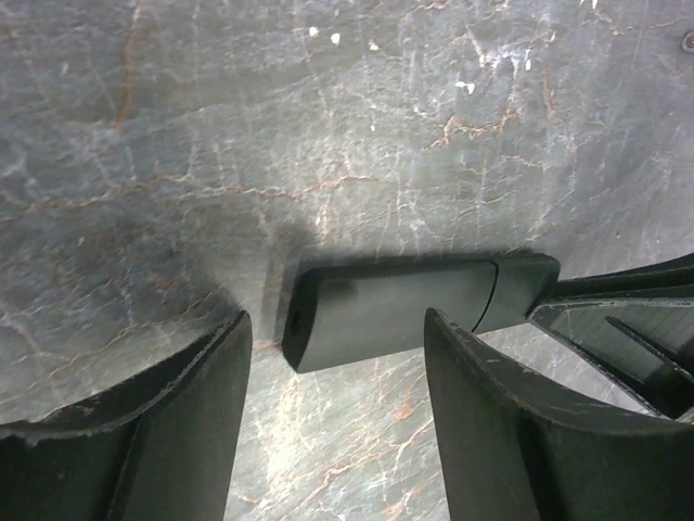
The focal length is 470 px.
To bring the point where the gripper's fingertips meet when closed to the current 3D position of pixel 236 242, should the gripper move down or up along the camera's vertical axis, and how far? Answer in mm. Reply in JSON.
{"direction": "up", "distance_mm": 24}

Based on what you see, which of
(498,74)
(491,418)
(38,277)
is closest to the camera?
(491,418)

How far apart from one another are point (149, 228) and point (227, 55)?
0.048m

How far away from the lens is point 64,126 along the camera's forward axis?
0.100 m

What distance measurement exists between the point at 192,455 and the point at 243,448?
95mm

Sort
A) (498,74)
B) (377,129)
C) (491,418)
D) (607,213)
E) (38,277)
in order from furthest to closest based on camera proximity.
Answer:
(607,213) → (498,74) → (377,129) → (38,277) → (491,418)

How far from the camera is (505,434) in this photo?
0.243 feet

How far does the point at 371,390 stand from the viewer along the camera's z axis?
0.684 feet

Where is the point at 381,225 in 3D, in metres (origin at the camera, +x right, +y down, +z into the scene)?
(0.012, -0.013, 0.170)

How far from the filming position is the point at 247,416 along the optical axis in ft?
0.559

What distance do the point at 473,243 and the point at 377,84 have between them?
9.2 centimetres

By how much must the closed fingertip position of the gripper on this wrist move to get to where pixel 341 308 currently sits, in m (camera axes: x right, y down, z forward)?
(0.002, -0.003, 0.010)

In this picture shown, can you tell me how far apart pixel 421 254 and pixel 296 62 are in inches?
3.64

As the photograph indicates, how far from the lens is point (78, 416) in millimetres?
70

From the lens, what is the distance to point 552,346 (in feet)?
1.012

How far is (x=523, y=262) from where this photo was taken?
22.1cm

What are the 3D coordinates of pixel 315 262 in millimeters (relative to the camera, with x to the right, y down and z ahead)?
(-11, 1, 159)

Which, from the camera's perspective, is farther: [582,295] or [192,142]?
[582,295]

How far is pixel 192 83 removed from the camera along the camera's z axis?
4.42 inches

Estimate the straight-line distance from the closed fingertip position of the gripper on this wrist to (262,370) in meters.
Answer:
0.037

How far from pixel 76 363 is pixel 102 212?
0.141 feet

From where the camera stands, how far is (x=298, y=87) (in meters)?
0.129

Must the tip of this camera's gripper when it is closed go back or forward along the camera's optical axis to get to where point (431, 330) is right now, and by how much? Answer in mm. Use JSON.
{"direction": "back", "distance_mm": 18}

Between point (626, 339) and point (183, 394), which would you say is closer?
point (183, 394)

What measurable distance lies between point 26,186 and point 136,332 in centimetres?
4.8

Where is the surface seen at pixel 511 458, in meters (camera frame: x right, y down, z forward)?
(0.025, 0.031, 0.072)

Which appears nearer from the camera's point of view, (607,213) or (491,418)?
(491,418)
